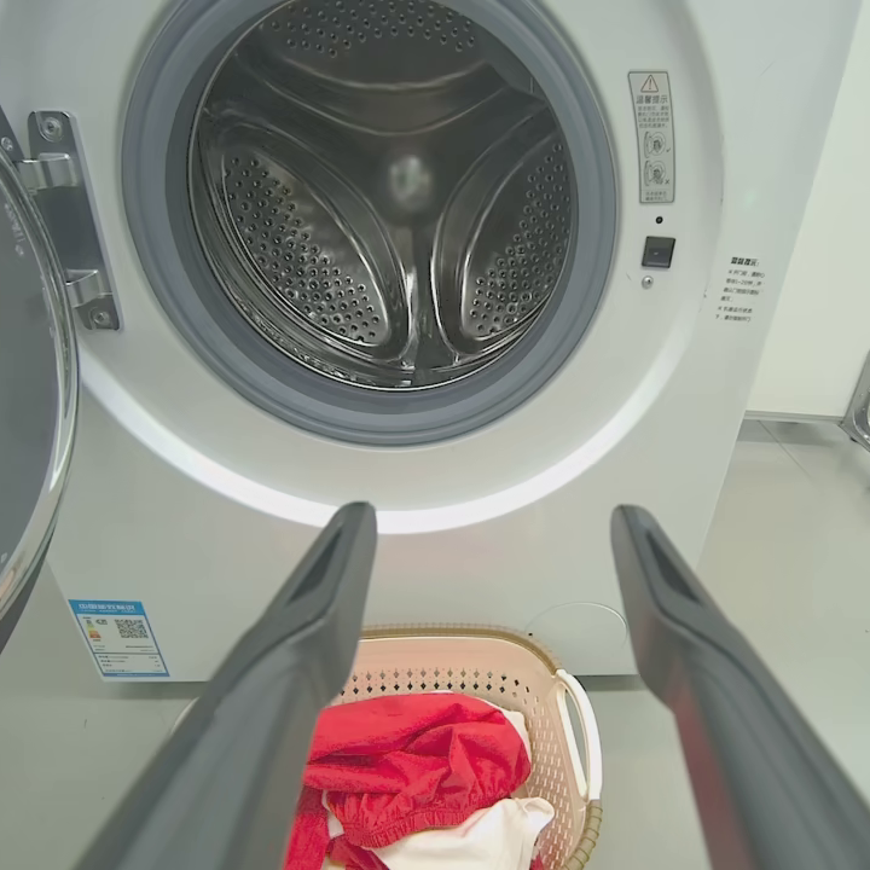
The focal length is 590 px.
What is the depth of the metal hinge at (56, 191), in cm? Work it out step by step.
Actual size ≈ 13.3 cm
Edge pixels: (37, 111), (90, 327)
Apparent size = √((90 − 37)² + (327 − 111)²) = 222 px
Distance from the camera = focal length × actual size / apparent size = 590 × 13.3 / 222 = 35.3 cm
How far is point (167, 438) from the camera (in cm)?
45.3
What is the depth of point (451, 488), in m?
0.492
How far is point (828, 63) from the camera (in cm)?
33.9
